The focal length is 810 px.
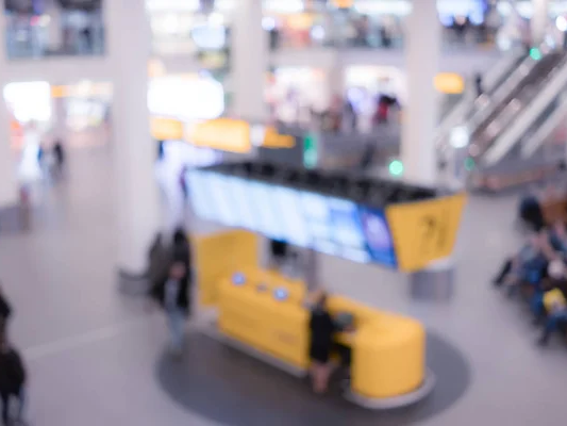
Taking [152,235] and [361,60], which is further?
[361,60]

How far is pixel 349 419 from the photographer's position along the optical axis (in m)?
8.98

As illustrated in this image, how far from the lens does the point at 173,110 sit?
2663 cm

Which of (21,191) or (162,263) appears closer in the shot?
(162,263)

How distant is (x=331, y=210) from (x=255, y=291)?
1.64 metres

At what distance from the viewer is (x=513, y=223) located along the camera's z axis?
18.2m

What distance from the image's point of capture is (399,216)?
9.22m

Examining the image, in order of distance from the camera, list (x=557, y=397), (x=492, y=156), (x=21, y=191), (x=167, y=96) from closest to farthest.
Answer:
1. (x=557, y=397)
2. (x=21, y=191)
3. (x=492, y=156)
4. (x=167, y=96)

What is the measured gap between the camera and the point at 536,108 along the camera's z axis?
2389cm

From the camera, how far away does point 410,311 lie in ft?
40.6

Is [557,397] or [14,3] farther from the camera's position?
[14,3]

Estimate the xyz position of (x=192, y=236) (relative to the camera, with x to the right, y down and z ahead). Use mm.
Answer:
(-1362, 356, 12042)

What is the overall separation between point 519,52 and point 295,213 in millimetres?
18297

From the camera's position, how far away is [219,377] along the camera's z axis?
9996 mm

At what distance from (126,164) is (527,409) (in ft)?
23.2

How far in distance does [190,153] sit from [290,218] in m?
16.3

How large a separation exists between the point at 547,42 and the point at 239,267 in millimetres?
18349

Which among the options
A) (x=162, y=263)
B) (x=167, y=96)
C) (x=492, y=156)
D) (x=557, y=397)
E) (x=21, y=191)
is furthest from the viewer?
(x=167, y=96)

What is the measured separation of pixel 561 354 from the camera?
10.7m

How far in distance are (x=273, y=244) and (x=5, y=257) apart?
5200 mm

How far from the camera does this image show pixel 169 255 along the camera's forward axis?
36.9 ft

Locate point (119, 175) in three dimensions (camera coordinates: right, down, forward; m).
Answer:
(-2.64, -0.61, 13.04)

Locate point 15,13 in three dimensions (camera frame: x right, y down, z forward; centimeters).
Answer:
(-661, -492, 1986)
